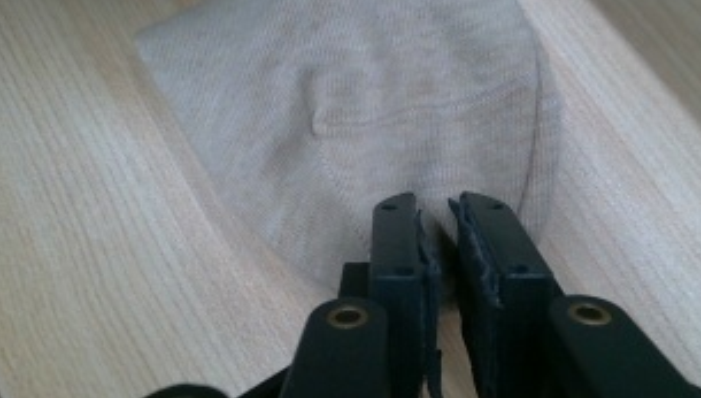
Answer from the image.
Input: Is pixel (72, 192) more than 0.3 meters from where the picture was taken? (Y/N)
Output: N
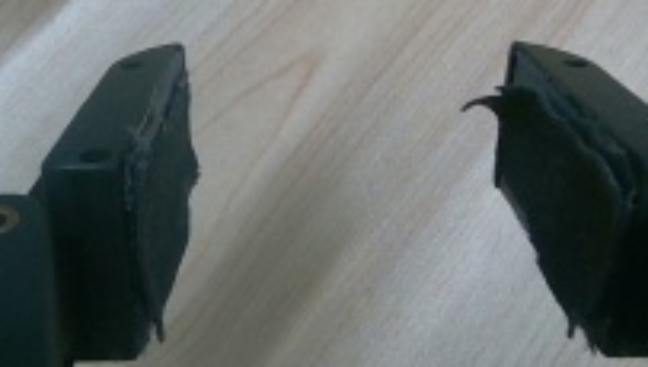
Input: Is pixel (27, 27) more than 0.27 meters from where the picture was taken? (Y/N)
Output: N
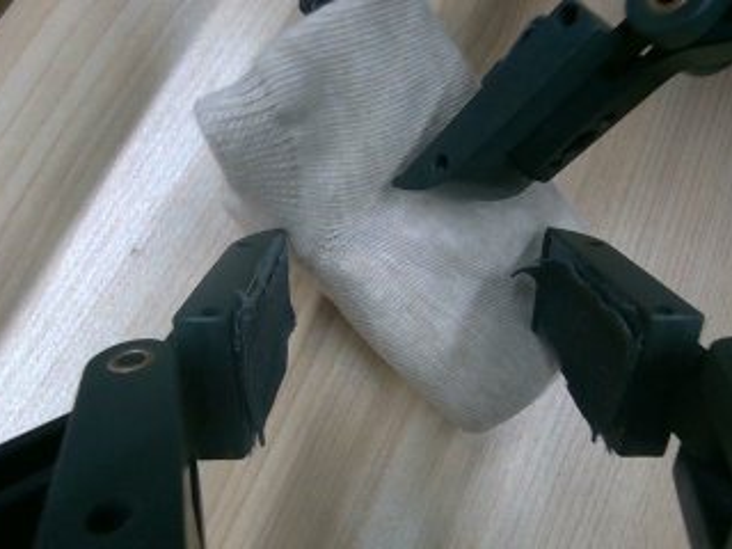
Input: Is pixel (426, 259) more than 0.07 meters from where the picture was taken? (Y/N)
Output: Y
